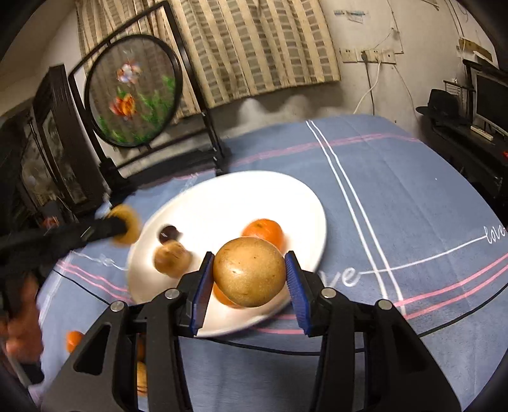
- what is distance of the brown round fruit @ (249, 273) to the camera
Give it in inches. Answer in a sentence.
- Looking through the camera, the brown round fruit @ (249, 273) is about 4.0in away.
- Across, is the brown round fruit @ (249, 273) bigger than 0.92in?
- yes
- I'd like to know the distance between the blue striped tablecloth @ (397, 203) and the tan fruit @ (171, 258). Give it in inches. Answer in a sentence.
- The tan fruit @ (171, 258) lies at a distance from the blue striped tablecloth of about 11.1in.
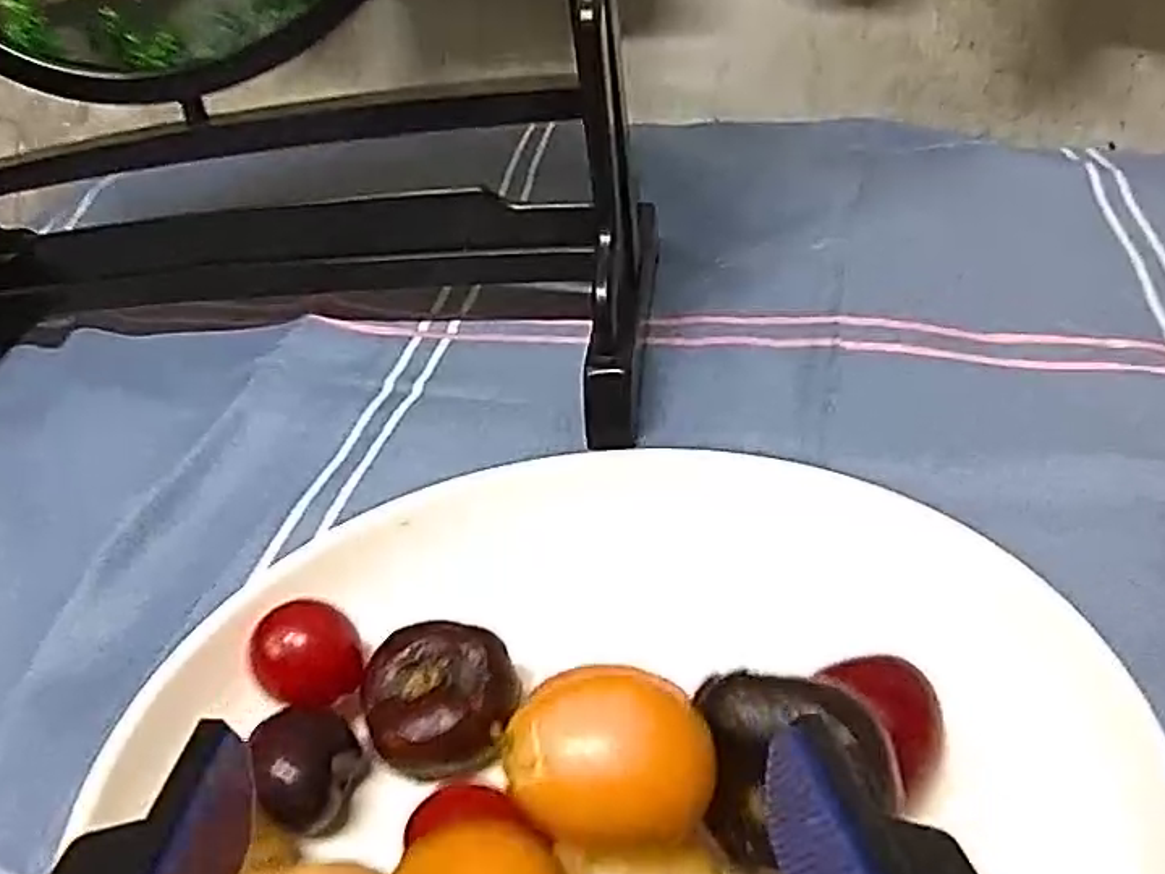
- what is distance of the small red tomato to the camera
Give it in inches. Answer in a sentence.
- Looking through the camera, the small red tomato is about 9.7in away.
- Across, is the small red tomato bigger than 3in?
- no
- I'd like to know the distance between the small red tomato @ (308, 653) and the blue checked tablecloth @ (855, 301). Give it in inches. Answer in a sentence.
- The blue checked tablecloth lies at a distance from the small red tomato of about 10.0in.
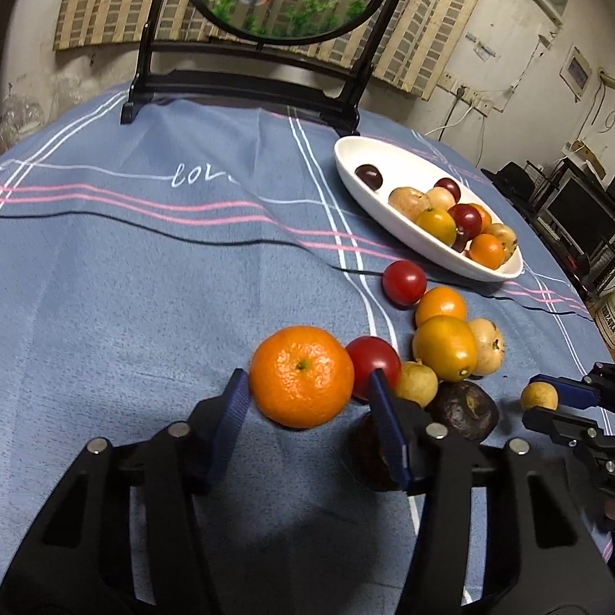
- what is distance of the orange mandarin to the camera
Give it in inches. Answer in a sentence.
- Looking through the camera, the orange mandarin is about 4.3in away.
- Across, is the orange mandarin bigger than 4in?
- no
